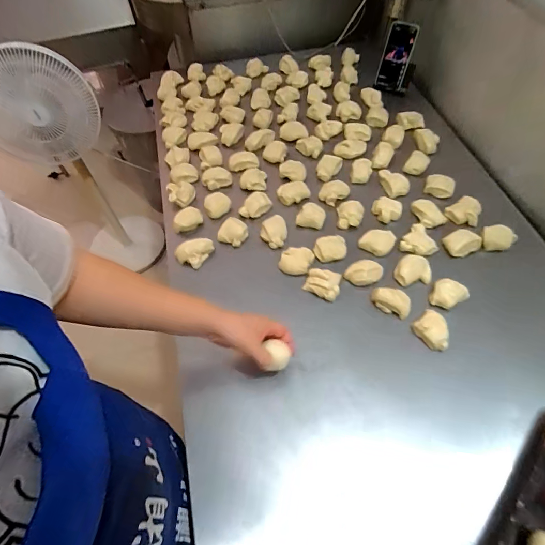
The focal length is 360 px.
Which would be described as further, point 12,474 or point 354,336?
point 354,336

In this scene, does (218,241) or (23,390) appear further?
(218,241)

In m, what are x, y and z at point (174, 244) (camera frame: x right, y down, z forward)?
(-0.225, -0.063, 0.827)

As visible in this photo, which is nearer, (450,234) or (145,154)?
(450,234)

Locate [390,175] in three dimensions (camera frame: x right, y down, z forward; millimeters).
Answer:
(285, -234, 869)

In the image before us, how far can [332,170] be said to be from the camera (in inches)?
36.32

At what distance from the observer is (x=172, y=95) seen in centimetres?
112.1

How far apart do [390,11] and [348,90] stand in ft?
1.062

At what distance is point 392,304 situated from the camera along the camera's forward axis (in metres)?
0.670

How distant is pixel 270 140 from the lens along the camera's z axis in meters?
0.953

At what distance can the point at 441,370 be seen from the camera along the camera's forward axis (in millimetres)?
627

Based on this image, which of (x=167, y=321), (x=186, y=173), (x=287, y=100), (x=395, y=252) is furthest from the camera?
(x=287, y=100)

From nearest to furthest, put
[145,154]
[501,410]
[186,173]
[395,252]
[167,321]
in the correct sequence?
[167,321], [501,410], [395,252], [186,173], [145,154]

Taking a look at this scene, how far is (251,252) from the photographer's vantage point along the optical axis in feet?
2.581

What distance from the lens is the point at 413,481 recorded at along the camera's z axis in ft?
1.764

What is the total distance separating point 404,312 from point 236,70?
105.9 cm

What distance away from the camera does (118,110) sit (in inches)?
61.19

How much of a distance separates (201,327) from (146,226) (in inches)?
56.42

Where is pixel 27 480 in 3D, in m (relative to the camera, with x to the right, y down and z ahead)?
(-0.150, 0.127, 0.220)

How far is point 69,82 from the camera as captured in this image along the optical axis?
1.107m

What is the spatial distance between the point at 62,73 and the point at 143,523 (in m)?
1.217

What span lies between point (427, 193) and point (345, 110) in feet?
1.159

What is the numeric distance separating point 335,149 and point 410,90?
1.415 feet
